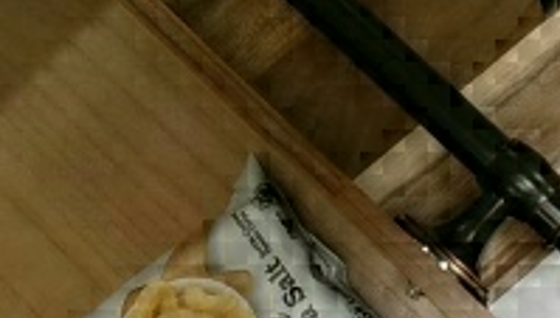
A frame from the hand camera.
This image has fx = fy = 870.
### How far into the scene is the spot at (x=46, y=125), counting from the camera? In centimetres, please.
~44.4 centimetres

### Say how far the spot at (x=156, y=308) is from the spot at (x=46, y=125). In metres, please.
~0.119 metres

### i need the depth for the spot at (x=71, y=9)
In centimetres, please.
~45.3 centimetres

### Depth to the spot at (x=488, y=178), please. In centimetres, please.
~35.0 centimetres

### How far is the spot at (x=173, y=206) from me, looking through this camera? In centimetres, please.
~42.5 centimetres

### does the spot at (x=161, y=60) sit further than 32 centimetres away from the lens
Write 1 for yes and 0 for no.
1

